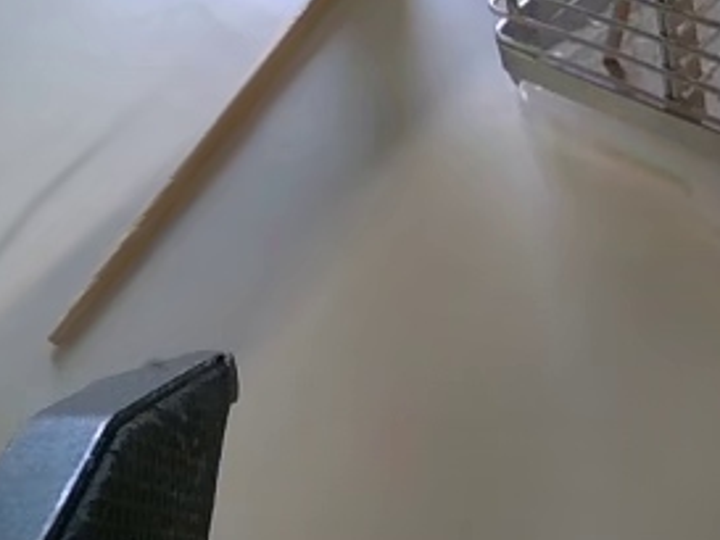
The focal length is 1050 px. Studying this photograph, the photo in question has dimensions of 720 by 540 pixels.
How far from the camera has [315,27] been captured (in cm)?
39.3

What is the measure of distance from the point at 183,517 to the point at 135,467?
0.039 ft

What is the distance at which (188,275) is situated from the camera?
0.323m

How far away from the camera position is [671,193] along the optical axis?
0.285 meters

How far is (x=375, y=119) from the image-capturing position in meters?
0.346

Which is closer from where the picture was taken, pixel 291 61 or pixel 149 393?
pixel 149 393

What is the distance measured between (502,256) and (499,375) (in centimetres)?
4.1

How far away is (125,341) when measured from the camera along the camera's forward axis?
311 millimetres

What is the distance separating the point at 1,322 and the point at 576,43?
196 millimetres

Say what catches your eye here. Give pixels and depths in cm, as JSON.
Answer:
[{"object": "wooden chopsticks", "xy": [230, 111], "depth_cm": 36.5}]

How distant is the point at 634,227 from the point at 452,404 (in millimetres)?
72

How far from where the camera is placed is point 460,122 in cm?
33.3

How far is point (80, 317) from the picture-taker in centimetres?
32.4

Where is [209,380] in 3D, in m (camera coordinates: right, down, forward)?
(-0.014, 0.010, 0.096)

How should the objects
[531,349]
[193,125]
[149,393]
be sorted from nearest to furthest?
[149,393] → [531,349] → [193,125]

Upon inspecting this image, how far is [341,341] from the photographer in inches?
11.21

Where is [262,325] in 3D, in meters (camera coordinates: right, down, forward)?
(-0.027, 0.016, 0.298)
